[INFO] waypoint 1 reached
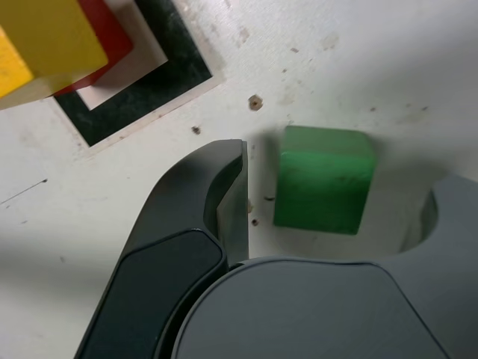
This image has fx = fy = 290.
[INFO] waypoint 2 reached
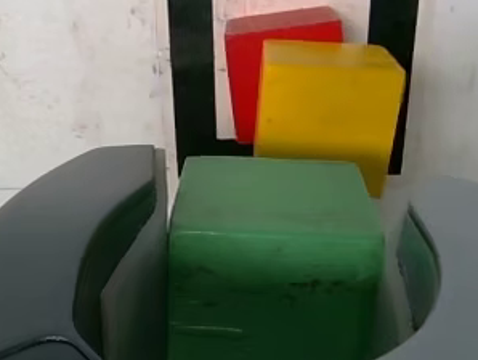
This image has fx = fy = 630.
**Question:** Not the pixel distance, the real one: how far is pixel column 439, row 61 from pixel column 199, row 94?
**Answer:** 9.6 cm

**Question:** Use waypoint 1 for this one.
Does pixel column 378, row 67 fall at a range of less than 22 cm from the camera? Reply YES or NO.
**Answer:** YES

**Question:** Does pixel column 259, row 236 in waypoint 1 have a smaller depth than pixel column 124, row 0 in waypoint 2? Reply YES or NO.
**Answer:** YES

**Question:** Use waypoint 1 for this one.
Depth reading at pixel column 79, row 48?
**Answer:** 11.4 cm

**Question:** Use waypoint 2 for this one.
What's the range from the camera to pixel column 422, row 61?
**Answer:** 26.4 cm

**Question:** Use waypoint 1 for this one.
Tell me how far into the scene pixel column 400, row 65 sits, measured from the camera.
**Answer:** 13.4 cm

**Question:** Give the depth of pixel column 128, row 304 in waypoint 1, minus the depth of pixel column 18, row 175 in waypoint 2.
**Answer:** -22.2 cm

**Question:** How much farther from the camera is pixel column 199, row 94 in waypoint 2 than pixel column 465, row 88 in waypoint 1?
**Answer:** 13.6 cm

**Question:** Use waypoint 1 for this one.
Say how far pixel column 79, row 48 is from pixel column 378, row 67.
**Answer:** 13.1 cm

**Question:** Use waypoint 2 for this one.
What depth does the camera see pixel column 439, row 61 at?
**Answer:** 26.4 cm

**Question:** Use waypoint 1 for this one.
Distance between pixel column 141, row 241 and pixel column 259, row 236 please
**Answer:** 12.7 cm

